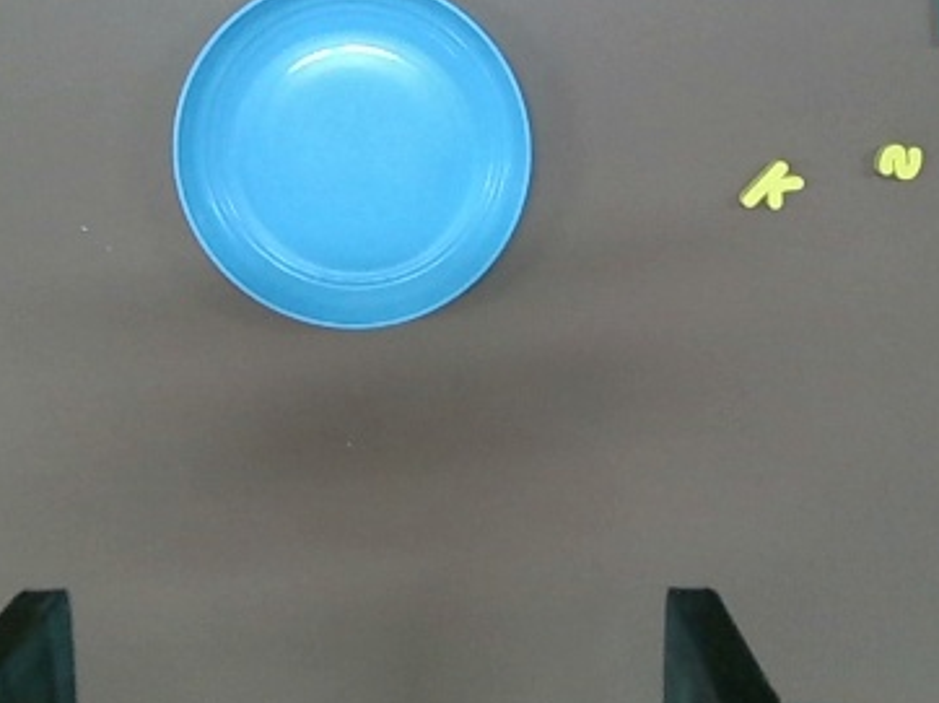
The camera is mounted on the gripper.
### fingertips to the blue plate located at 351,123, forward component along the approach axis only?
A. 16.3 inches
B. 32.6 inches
A.

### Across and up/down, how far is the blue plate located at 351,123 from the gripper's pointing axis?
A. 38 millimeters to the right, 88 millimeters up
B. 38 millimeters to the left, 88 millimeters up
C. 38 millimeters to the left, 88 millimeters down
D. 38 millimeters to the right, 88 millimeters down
B.

